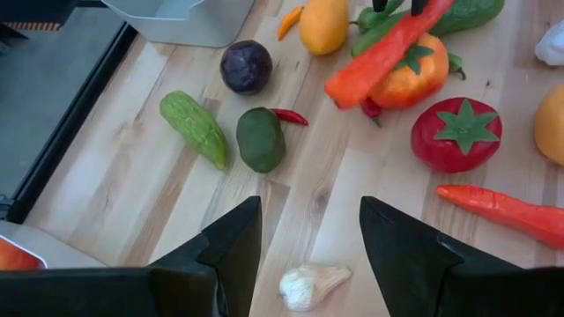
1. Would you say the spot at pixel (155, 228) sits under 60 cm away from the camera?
Yes
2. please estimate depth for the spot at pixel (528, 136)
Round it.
Approx. 27 cm
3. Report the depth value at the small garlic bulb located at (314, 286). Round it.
Approx. 24 cm
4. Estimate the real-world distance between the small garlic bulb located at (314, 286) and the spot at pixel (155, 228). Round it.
Approx. 21 cm
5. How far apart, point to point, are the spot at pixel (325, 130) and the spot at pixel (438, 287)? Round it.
Approx. 27 cm
